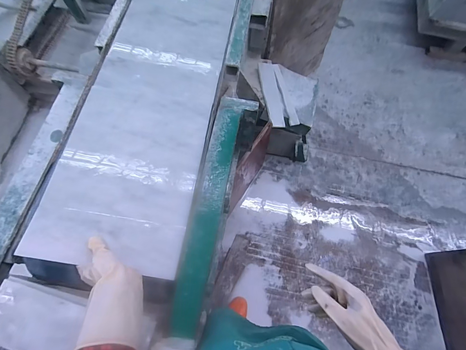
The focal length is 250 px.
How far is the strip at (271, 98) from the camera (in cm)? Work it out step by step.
Edge pixels: (264, 62), (279, 127)
Actual span ≈ 28.4 cm
Span in the image = √((279 − 264)² + (127 − 62)²) = 67 px
Depth = focal length × actual span / span in the image = 250 × 28.4 / 67 = 106.0 cm
